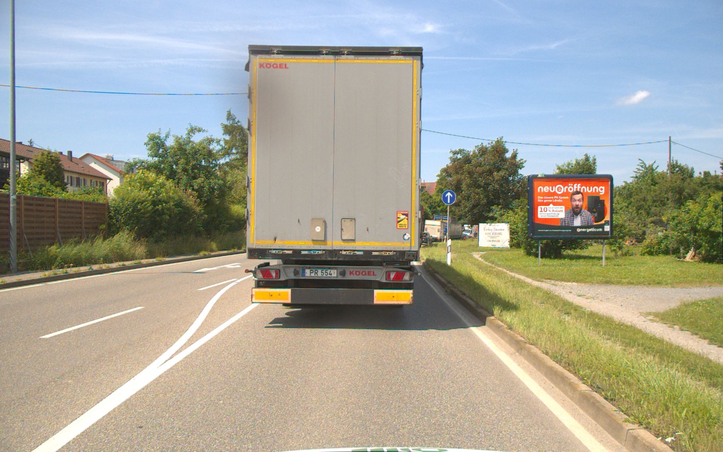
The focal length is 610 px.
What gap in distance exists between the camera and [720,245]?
28717 mm

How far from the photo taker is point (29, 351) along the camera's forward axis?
24.0 feet

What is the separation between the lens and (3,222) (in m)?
16.4

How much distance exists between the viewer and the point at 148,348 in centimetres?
743

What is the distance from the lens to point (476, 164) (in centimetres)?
5163

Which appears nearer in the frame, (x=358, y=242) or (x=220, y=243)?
(x=358, y=242)

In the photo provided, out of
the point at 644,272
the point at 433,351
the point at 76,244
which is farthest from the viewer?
the point at 644,272

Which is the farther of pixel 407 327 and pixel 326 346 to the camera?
pixel 407 327

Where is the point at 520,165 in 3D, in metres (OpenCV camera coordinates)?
(12.97, -4.57, 51.51)

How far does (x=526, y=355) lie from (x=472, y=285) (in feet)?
23.1

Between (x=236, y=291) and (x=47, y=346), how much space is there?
651cm

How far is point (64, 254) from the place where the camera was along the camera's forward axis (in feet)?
59.3

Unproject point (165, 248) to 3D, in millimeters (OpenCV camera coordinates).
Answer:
(-8408, 1011, 25271)

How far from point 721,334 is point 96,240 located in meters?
18.4

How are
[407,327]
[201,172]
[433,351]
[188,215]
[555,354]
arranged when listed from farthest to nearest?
1. [201,172]
2. [188,215]
3. [407,327]
4. [433,351]
5. [555,354]

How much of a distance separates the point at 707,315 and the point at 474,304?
17.5ft

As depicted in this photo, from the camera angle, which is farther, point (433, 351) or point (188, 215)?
point (188, 215)

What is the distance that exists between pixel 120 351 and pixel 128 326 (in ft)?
5.59

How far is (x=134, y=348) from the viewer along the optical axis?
7513 mm

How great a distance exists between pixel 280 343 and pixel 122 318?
10.9ft

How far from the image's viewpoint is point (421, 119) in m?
8.81

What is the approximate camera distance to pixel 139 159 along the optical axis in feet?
105

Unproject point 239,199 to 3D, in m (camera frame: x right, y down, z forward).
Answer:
(-8.63, -1.50, 41.03)
